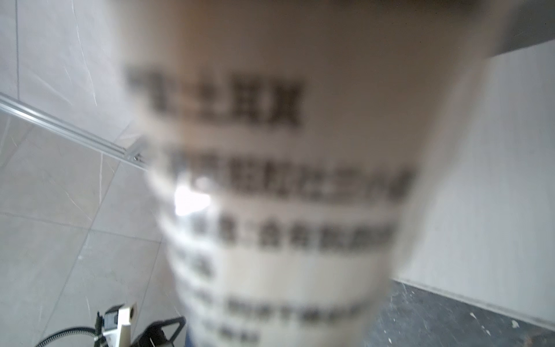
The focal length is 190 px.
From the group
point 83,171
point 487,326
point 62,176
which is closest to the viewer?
point 487,326

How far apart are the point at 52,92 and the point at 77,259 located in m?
0.50

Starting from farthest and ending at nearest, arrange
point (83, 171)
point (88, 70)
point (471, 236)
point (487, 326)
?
1. point (83, 171)
2. point (88, 70)
3. point (487, 326)
4. point (471, 236)

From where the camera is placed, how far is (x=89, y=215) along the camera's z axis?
693mm

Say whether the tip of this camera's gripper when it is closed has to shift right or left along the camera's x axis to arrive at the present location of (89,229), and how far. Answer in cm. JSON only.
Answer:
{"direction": "left", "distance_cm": 62.2}

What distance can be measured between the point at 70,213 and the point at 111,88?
44.4 cm

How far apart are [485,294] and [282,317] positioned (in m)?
0.16

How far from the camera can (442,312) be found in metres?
0.37

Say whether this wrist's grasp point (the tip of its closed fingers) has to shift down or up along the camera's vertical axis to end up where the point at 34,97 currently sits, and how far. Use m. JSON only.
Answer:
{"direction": "up", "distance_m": 0.266}

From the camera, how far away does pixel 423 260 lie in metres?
0.16

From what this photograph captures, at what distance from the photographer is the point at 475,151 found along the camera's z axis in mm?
159

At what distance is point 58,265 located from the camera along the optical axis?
0.61 metres

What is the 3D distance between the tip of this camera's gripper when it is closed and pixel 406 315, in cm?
47.9

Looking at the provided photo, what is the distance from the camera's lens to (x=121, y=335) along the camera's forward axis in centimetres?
37.4

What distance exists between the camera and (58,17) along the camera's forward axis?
1.234 ft

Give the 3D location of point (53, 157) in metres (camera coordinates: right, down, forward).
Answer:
(-0.716, -0.053, 0.654)

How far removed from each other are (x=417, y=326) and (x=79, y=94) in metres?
0.98

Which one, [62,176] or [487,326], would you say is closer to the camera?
[487,326]

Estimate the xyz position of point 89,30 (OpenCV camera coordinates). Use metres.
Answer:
(-0.354, -0.271, 0.391)

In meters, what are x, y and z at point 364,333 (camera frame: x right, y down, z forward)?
(0.222, 0.335, 0.432)

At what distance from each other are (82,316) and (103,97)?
65.6 centimetres

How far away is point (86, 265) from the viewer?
0.66m

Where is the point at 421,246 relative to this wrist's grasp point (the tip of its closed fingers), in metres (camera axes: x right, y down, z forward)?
(0.130, 0.006, 0.066)

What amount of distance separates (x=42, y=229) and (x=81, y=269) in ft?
0.55

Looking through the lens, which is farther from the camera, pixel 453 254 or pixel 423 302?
pixel 423 302

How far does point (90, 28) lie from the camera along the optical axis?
0.39 m

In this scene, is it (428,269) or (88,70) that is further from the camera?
(88,70)
